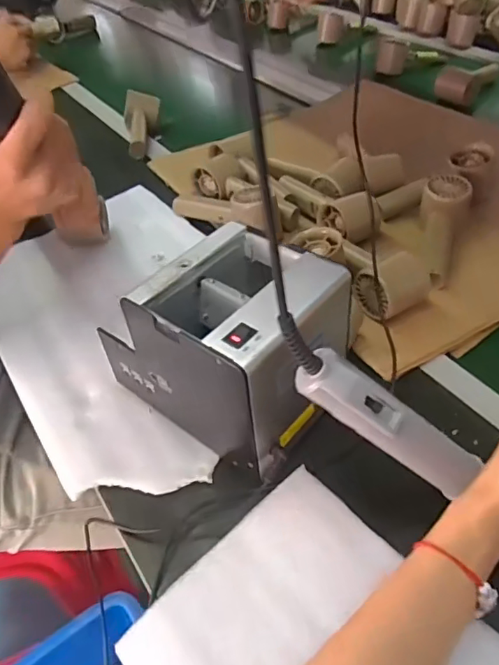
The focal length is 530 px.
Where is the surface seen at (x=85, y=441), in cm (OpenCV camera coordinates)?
(-14.5, 9.7, 46.9)

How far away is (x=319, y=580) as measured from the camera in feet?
1.226

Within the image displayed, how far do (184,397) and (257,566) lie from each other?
0.157 metres

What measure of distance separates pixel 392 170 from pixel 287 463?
427 millimetres

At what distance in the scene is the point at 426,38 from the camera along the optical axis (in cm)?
109.8

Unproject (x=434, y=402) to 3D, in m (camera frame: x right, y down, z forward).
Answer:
(0.170, 0.064, 0.486)

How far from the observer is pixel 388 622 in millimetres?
292

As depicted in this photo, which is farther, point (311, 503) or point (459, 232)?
point (459, 232)

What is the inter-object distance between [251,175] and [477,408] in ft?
1.371

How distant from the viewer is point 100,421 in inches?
19.13

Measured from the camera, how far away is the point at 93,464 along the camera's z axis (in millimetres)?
451

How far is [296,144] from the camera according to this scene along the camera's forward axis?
0.800 meters

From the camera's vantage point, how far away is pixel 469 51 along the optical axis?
1043 millimetres

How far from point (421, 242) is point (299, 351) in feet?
1.232

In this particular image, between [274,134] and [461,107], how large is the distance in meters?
0.323

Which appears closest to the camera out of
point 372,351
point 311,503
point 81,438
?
point 311,503

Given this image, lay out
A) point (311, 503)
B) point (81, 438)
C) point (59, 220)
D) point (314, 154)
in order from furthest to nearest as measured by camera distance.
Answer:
point (314, 154), point (59, 220), point (81, 438), point (311, 503)

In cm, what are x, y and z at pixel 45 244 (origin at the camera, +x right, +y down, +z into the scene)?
(-26.2, -11.2, 67.7)

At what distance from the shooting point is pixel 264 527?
39.9cm

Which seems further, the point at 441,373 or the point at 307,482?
the point at 441,373

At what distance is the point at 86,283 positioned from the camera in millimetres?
635

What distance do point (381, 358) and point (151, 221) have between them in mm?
362

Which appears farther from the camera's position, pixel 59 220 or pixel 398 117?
pixel 398 117
